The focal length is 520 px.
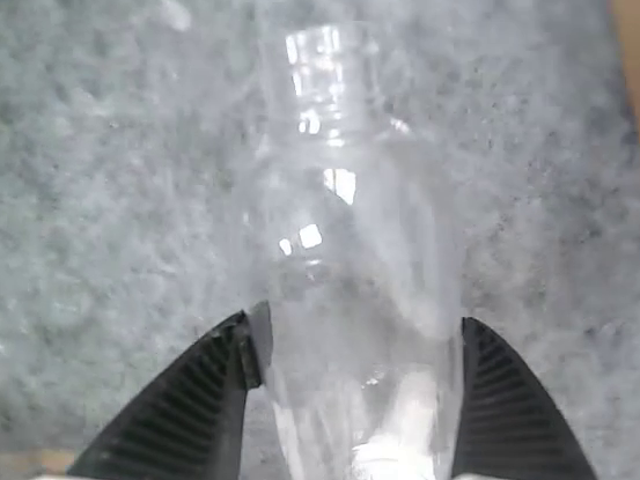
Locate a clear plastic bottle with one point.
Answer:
(340, 197)

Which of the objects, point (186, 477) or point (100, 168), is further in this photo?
point (100, 168)

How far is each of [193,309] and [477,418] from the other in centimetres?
9.5

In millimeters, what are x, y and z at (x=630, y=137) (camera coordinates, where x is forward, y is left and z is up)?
(138, -83, 28)

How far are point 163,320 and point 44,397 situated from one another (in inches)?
2.05

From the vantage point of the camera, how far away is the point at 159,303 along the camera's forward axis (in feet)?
0.527

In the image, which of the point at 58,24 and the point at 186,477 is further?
the point at 58,24

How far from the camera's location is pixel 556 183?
14.3 cm

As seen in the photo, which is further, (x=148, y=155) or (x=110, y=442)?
(x=148, y=155)

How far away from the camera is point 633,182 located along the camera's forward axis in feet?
0.469

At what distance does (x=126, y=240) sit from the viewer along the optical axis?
0.152 m

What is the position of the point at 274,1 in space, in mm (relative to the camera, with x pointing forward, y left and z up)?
(127, 11, 57)

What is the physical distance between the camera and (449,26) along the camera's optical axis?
0.128 metres

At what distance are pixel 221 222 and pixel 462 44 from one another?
8.0cm

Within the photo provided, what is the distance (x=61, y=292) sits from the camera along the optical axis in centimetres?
15.9

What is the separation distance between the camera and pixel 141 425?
0.093 meters

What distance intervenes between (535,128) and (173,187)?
99mm

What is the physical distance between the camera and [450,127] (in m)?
0.138
